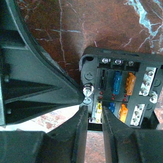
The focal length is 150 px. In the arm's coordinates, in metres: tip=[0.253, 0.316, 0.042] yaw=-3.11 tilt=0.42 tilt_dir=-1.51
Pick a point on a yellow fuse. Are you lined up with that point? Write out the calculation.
Yellow fuse: pixel (98, 108)
Spot straight below the gripper: (90, 105)
Error right in the picture ~ 0.008 m
Error up in the picture ~ -0.001 m
Picture right, in the arm's axes = (cos(yaw), sin(yaw)) = (cos(-3.11), sin(-3.11)) = (-1.000, -0.032)
Picture up, in the arm's axes = (-sin(yaw), cos(yaw)) = (0.032, -1.000)
Move = error right * picture right + error up * picture up = 0.008 * (-1.000, -0.032) + (-0.001) * (0.032, -1.000) = (-0.008, 0.001) m
Goal = tip + move = (0.253, 0.316) + (-0.008, 0.001) = (0.245, 0.317) m
Length of the move = sqrt((-0.008)**2 + 0.001**2) = 0.008 m
Lined up (within 0.02 m)? 0.008 < 0.02, so yes
